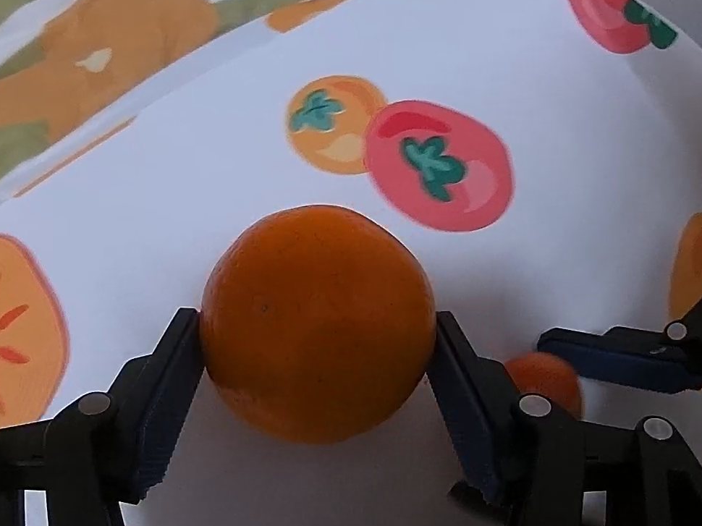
Operator: Jaw opening for the large orange fruit at <317, 331>?
Robot: Around 57 mm
Operator: What depth would a depth sensor at the camera report for the large orange fruit at <317, 331>?
Robot: Around 91 mm
